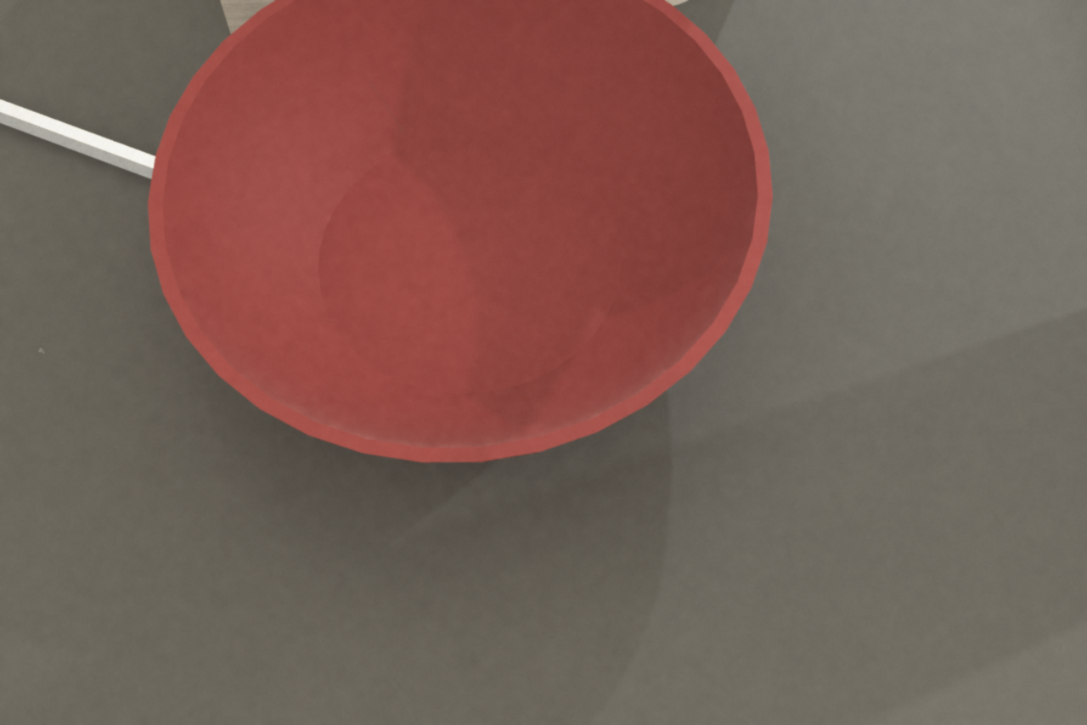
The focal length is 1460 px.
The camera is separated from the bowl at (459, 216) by 13 in.
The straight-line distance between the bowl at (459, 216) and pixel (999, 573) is 6 in.
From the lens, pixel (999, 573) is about 12 in away.
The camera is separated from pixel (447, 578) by 12 in.
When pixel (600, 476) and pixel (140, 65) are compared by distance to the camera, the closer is pixel (600, 476).
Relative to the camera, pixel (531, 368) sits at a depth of 13 in.
